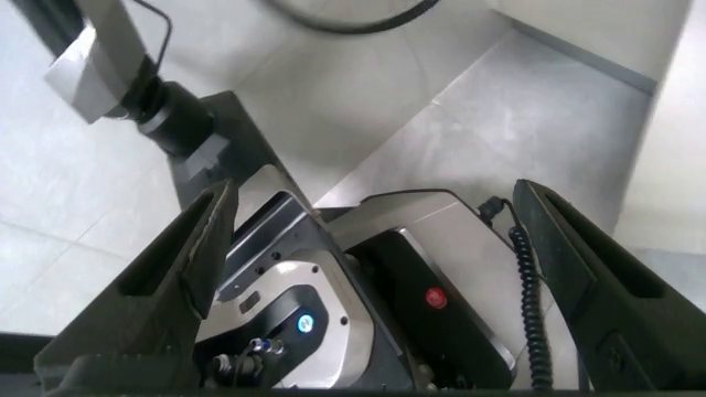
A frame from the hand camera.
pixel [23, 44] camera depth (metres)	0.490
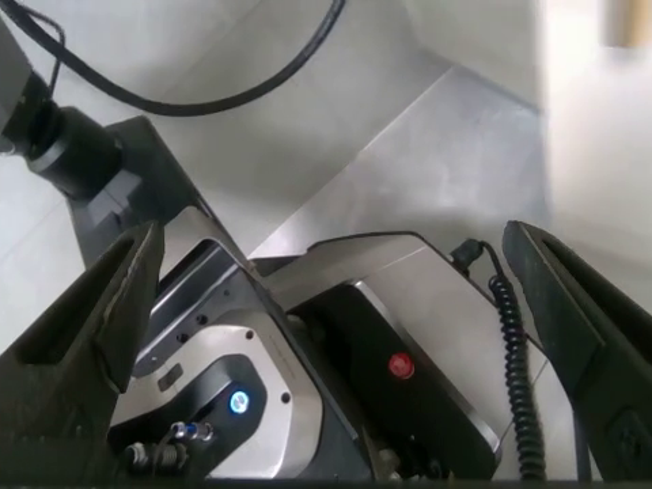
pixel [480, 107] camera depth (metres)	0.840
